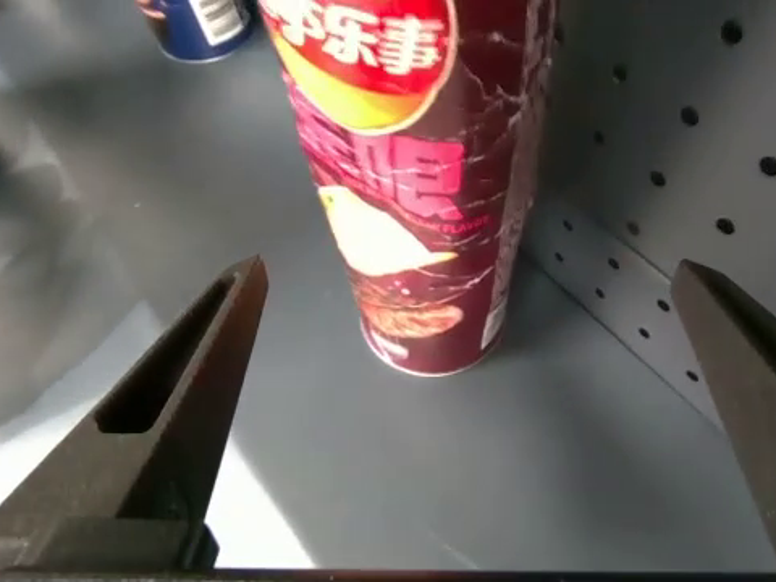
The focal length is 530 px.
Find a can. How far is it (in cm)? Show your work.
Location: (199, 26)
Endpoints: (152, 31), (249, 31)
Span in pixels = 249 - 152 = 97 px
Actual span ~ 5.9 cm
Depth = focal length * actual span / span in pixels = 530 * 5.9 / 97 = 32.2 cm
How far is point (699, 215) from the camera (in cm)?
16.5
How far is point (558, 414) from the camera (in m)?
0.229
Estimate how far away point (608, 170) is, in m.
0.186
